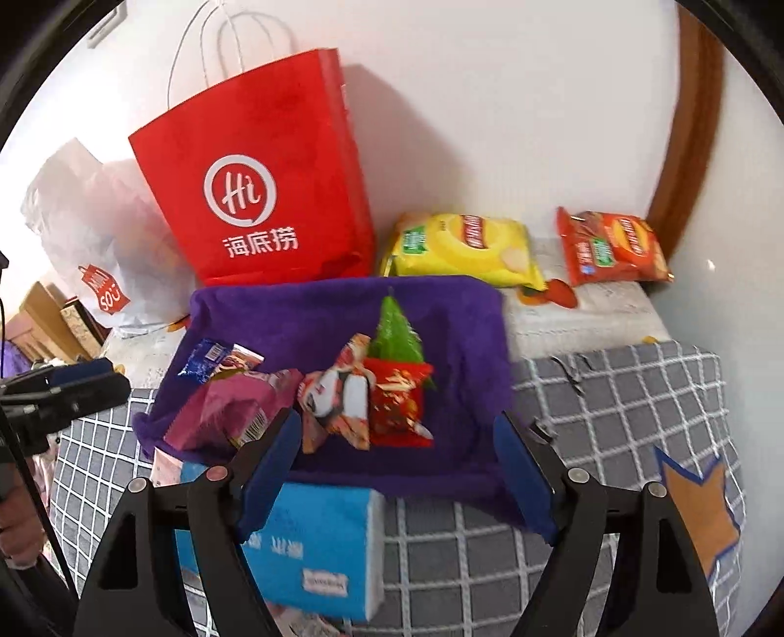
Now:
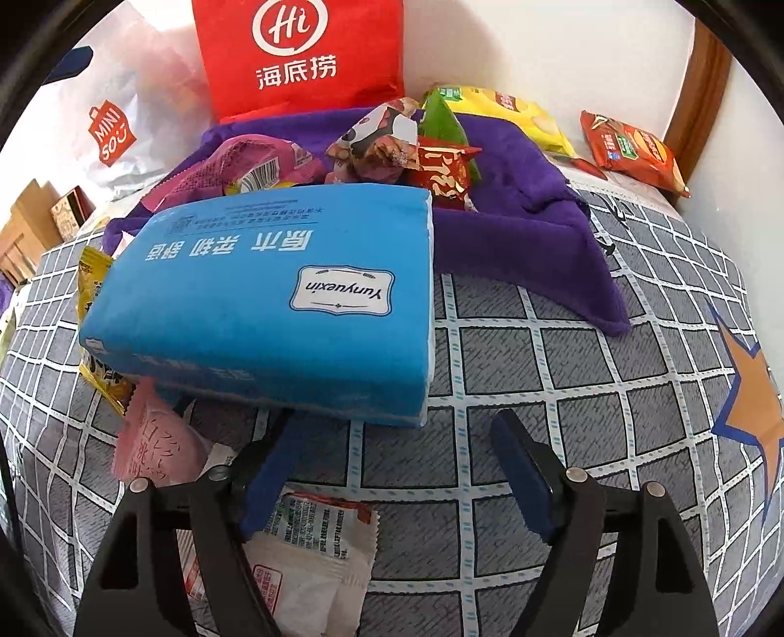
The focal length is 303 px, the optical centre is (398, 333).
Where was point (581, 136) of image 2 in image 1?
[558, 235]
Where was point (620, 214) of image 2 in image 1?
[577, 377]
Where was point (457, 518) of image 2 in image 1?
out of view
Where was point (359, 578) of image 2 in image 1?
out of view
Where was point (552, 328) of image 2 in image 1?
[476, 535]
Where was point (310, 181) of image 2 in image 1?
[292, 408]
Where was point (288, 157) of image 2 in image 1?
[269, 397]
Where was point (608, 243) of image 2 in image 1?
[551, 433]
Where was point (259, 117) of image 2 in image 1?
[239, 286]
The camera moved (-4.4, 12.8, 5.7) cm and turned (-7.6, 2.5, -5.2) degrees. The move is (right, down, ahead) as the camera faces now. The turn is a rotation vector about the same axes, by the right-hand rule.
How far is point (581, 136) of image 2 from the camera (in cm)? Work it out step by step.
In image 1: (558, 235)
Lens distortion: too large to triangulate
Estimated depth ≈ 33.2 cm
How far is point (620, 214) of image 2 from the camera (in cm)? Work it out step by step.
In image 1: (577, 377)
Lens distortion: too large to triangulate
Estimated depth ≈ 20.0 cm
